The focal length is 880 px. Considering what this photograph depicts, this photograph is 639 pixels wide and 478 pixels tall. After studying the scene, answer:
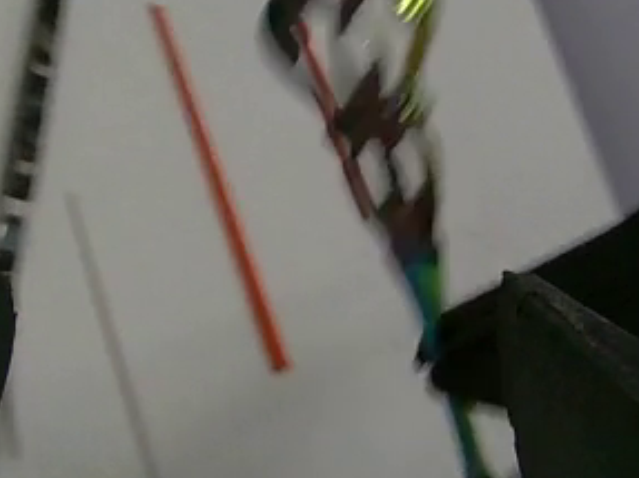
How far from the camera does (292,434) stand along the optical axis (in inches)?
16.52

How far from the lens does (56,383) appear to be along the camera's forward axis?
13.24 inches

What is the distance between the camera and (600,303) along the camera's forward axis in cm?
16.5

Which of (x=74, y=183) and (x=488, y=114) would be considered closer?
(x=74, y=183)

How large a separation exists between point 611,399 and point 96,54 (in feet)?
1.106

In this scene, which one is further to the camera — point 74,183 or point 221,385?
point 221,385

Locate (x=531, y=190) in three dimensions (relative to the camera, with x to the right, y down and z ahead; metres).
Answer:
(0.157, -0.037, 0.657)

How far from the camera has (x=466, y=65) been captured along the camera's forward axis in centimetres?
63.9

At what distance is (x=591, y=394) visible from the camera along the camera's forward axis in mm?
105

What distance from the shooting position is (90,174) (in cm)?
37.3

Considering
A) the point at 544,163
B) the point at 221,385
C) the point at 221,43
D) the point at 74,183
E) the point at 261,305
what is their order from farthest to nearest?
the point at 544,163 > the point at 221,43 > the point at 261,305 > the point at 221,385 > the point at 74,183

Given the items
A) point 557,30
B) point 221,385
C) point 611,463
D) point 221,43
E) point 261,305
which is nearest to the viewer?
point 611,463

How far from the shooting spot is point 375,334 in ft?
1.583

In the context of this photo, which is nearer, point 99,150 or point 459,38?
point 99,150

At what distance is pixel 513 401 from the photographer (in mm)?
140

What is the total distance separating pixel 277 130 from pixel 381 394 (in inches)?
6.00

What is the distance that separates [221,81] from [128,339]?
151 millimetres

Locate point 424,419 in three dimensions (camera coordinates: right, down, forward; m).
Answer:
(0.058, 0.100, 0.495)

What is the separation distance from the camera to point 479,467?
0.212m

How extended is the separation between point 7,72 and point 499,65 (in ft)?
1.388

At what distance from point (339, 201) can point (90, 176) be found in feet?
0.529

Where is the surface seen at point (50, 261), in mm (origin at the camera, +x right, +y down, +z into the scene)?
(-108, 9, 348)

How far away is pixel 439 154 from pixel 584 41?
31.1 centimetres
